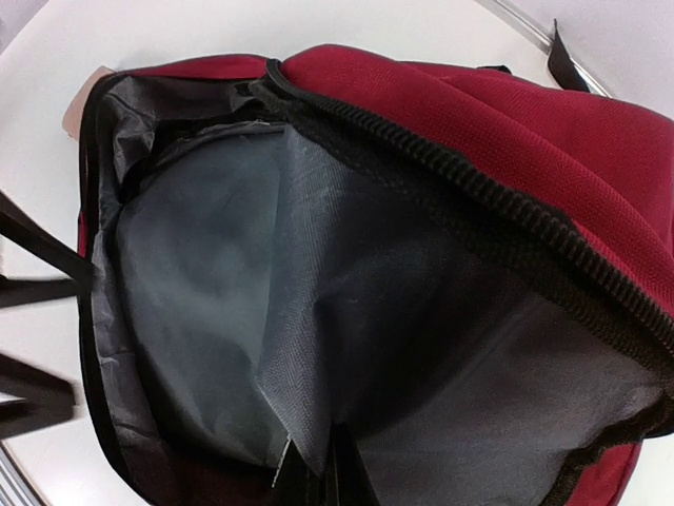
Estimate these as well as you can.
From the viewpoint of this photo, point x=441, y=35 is 11.1 inches away.
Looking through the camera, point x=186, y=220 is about 10.1 inches away.
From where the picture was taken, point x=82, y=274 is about 5.7 inches away.
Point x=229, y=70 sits 7.9 inches from the camera.
